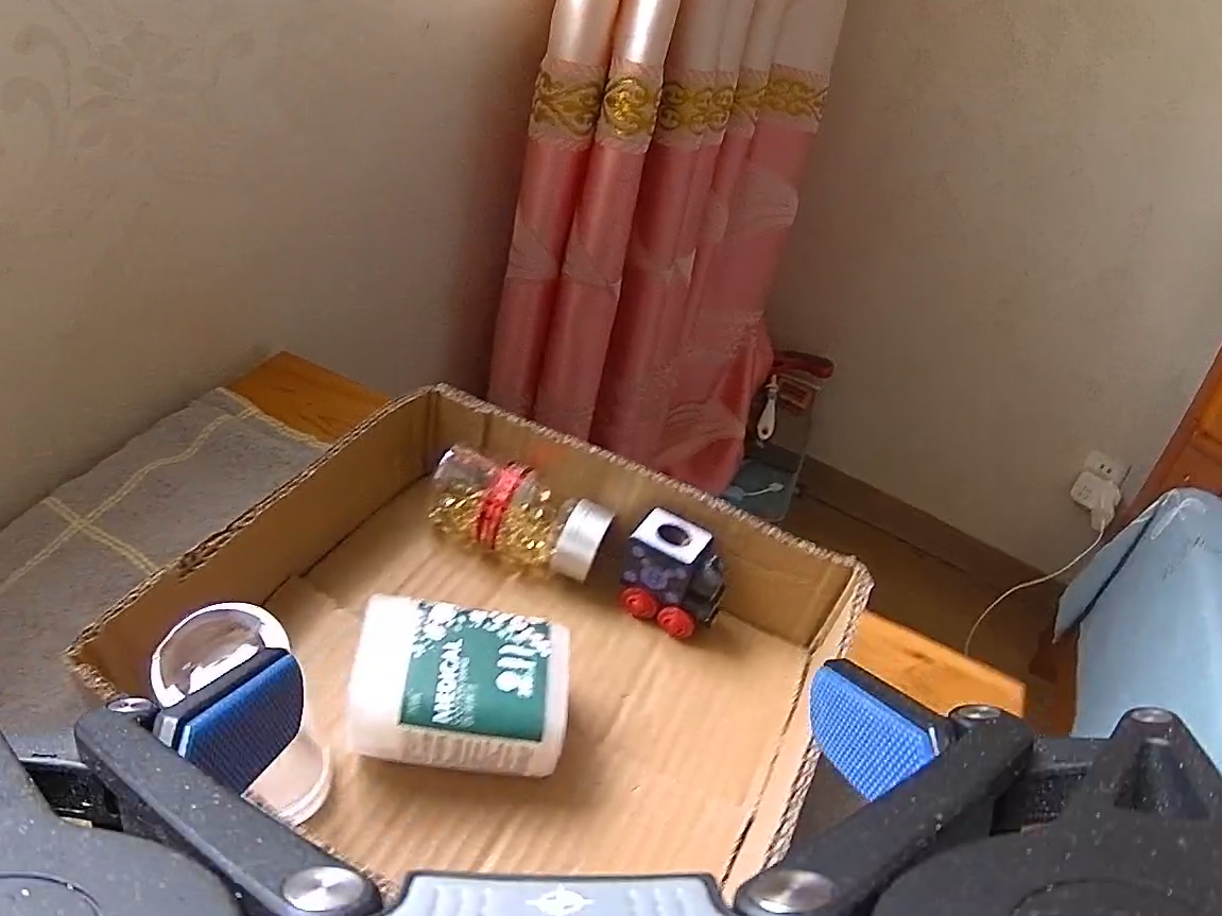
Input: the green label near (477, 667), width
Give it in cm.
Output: 5.3 centimetres.
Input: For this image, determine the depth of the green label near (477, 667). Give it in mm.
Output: 296 millimetres.
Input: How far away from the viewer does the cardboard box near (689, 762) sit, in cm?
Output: 33.1 centimetres.
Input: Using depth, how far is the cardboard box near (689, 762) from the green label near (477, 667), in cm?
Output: 10.9 centimetres.
